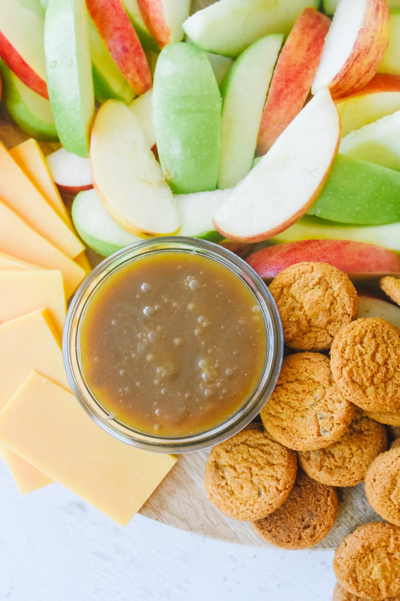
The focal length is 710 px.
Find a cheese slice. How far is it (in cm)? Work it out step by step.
Pixel: (39, 175)
Opposite edges: (20, 143), (72, 230)
Span in the image = sqrt((72 - 20)^2 + (230 - 143)^2) = 101 px
Actual span ≈ 4.6 cm
Depth = focal length * actual span / span in the image = 710 * 4.6 / 101 = 32.3 cm
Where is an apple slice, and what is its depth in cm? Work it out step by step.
Pixel: (244, 108)
Opposite edges: (225, 187), (261, 38)
Span in the image = sqrt((261 - 225)^2 + (187 - 38)^2) = 153 px
Actual span ≈ 6.7 cm
Depth = focal length * actual span / span in the image = 710 * 6.7 / 153 = 31.1 cm
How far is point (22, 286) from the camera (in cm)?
31.7
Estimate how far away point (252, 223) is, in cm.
30.4
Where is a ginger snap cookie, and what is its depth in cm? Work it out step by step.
Pixel: (307, 404)
Opposite edges: (305, 353), (308, 449)
Span in the image = sqrt((308 - 305)^2 + (449 - 353)^2) = 96 px
Actual span ≈ 3.9 cm
Depth = focal length * actual span / span in the image = 710 * 3.9 / 96 = 28.8 cm
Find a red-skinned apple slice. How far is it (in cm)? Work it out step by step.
Pixel: (285, 176)
Opposite edges: (235, 240), (335, 107)
Span in the image = sqrt((335 - 235)^2 + (240 - 107)^2) = 166 px
Actual span ≈ 7.0 cm
Depth = focal length * actual span / span in the image = 710 * 7.0 / 166 = 29.9 cm
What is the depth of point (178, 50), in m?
0.301
